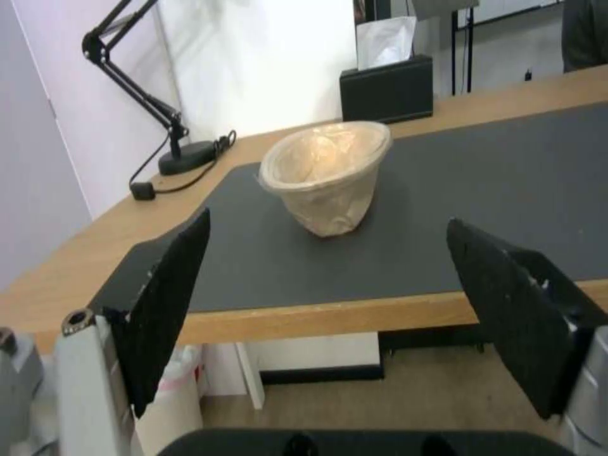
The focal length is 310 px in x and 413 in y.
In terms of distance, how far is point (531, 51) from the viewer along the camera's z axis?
8.263 feet

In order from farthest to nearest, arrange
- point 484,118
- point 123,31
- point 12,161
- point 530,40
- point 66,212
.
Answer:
1. point 530,40
2. point 66,212
3. point 12,161
4. point 123,31
5. point 484,118

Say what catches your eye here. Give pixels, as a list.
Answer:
- bowl [326, 175]

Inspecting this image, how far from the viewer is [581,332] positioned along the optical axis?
2.80 inches

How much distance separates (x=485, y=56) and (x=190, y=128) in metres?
2.66

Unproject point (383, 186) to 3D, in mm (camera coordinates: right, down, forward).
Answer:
(112, -47, 438)

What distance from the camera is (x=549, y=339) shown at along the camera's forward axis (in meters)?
0.08

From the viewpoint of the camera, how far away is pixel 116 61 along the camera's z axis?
34.17 inches

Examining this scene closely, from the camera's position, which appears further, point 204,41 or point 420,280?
point 204,41

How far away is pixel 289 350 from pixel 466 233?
3.892 feet

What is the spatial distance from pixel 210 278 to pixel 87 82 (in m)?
0.86

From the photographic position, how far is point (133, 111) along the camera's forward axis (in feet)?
2.97

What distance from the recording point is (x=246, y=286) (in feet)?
1.06

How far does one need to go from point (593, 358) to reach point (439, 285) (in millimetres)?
201

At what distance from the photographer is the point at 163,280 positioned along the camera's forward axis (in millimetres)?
92

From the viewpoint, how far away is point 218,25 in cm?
82.5

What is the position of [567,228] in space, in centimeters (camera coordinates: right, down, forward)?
(24.4, -0.2, 28.3)

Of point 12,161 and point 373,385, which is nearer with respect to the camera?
point 12,161
